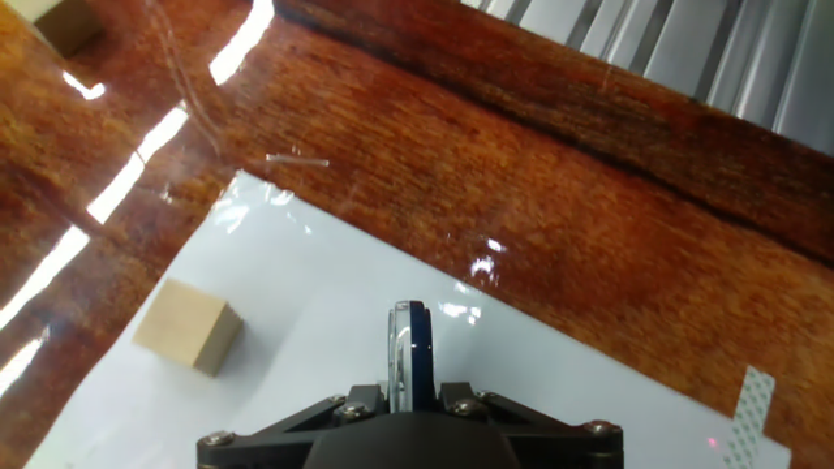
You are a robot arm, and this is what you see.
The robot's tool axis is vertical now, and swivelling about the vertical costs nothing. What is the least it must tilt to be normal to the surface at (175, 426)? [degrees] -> 1
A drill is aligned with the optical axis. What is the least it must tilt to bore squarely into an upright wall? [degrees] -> 67
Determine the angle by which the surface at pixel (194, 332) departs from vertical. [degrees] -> 87
